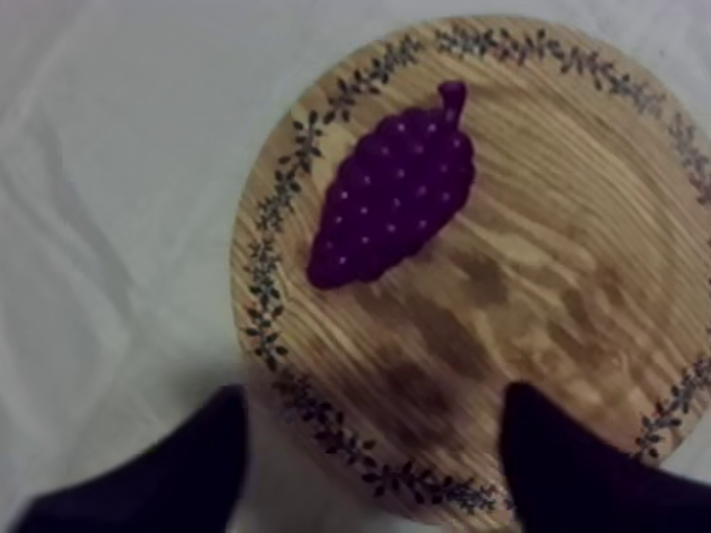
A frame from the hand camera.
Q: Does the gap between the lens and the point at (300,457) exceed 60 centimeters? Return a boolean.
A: false
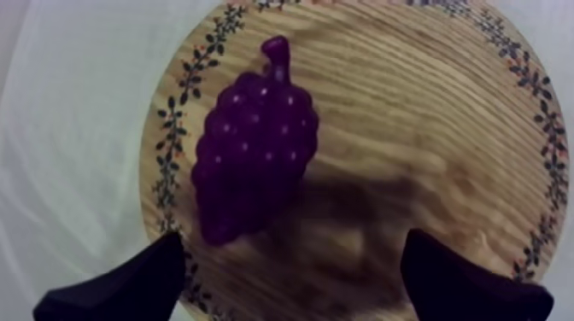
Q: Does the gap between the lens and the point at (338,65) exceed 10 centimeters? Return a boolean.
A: true
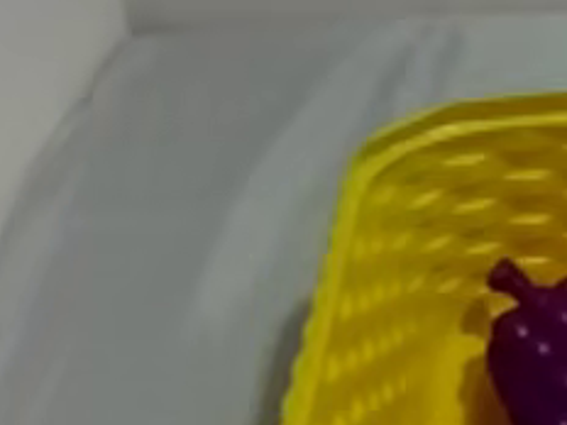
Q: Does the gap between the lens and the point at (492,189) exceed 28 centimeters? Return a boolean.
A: true
